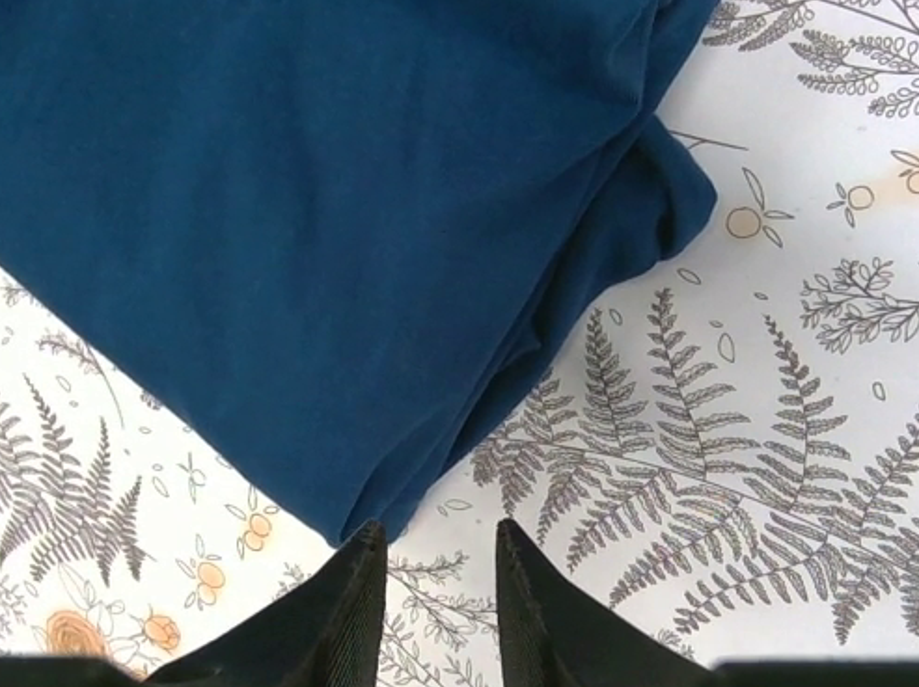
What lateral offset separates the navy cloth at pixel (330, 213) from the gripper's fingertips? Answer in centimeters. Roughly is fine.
3 centimeters to the left.
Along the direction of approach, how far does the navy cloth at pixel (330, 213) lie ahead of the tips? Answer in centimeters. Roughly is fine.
Around 11 centimeters.
